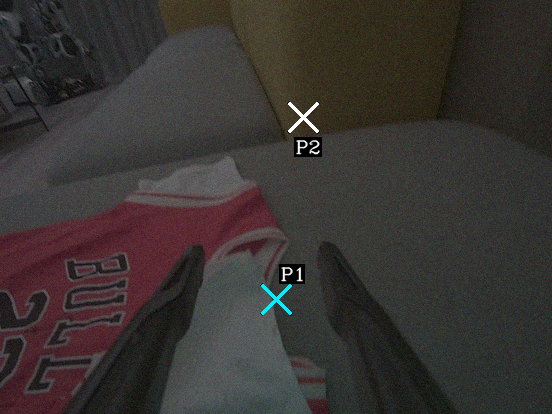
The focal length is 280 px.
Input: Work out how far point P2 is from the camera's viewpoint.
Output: 59.0 cm
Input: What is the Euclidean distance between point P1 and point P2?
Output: 45.5 cm
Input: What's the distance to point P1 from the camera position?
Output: 21.3 cm
